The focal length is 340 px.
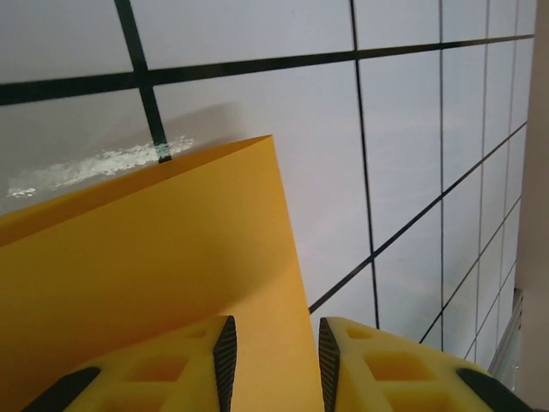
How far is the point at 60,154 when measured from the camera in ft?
0.24

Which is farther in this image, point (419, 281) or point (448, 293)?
point (448, 293)

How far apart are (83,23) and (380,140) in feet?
0.45

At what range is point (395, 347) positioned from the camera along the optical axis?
7.1 cm

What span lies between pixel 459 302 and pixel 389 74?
0.772 feet

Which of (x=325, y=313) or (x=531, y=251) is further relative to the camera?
(x=531, y=251)

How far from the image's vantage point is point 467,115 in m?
0.26

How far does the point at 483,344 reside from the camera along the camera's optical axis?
0.41 meters

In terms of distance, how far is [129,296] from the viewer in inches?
3.05

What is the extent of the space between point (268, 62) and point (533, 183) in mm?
573

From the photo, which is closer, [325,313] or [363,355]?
[363,355]

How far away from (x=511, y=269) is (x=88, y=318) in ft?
1.83

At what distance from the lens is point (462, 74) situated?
0.24 m

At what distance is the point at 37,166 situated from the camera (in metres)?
0.07

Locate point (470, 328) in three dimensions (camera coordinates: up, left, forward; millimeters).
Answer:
(-126, -206, 351)

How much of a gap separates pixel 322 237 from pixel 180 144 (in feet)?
0.25

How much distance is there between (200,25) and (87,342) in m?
0.09

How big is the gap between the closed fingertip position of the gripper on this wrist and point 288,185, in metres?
0.05

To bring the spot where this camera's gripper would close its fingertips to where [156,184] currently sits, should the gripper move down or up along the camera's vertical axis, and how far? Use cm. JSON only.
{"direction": "up", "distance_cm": 4.0}

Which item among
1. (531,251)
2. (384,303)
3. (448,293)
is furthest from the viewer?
(531,251)

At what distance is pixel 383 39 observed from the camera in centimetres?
16.3

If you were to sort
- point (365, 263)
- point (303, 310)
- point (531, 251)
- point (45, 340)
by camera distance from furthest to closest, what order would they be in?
point (531, 251) → point (365, 263) → point (303, 310) → point (45, 340)

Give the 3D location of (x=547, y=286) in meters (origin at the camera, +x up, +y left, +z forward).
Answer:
(-0.130, -0.456, 0.558)

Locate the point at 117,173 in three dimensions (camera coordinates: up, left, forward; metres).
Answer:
(0.008, 0.038, 0.083)

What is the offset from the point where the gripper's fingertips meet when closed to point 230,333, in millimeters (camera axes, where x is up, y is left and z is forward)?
(2, 12, -8)

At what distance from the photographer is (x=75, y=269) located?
0.07 m

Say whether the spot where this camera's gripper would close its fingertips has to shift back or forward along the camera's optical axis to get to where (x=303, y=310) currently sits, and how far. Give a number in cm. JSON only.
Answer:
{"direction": "forward", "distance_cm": 3.0}
